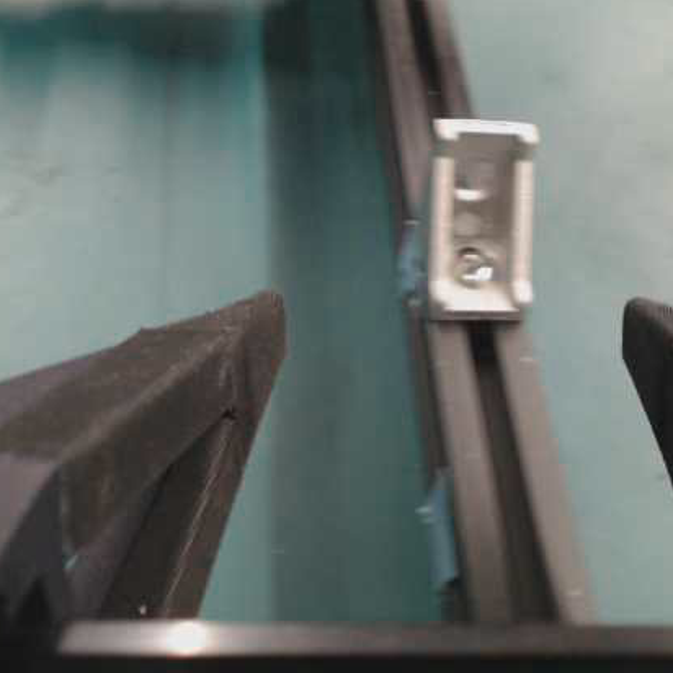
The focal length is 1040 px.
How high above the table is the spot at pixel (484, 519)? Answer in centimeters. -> approximately 3.6 centimeters
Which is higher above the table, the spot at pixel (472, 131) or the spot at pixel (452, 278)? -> the spot at pixel (472, 131)
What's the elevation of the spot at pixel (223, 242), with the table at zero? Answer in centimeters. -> approximately 0.0 centimeters
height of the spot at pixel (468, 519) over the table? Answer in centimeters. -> approximately 3.6 centimeters
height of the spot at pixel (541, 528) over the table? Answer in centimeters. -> approximately 3.7 centimeters
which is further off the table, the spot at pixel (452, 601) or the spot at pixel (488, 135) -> the spot at pixel (488, 135)
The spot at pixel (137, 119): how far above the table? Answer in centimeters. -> approximately 0.0 centimeters
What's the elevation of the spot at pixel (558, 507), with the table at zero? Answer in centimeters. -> approximately 3.7 centimeters
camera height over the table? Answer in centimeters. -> approximately 17.9 centimeters
